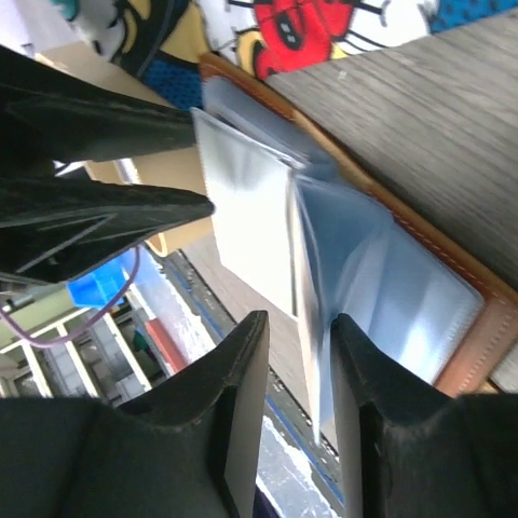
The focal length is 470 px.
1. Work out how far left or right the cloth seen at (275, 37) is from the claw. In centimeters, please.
Left: 0.6cm.
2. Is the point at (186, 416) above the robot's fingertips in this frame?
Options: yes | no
no
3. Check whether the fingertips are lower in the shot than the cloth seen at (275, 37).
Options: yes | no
yes
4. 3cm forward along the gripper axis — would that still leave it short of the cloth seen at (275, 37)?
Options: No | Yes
Yes
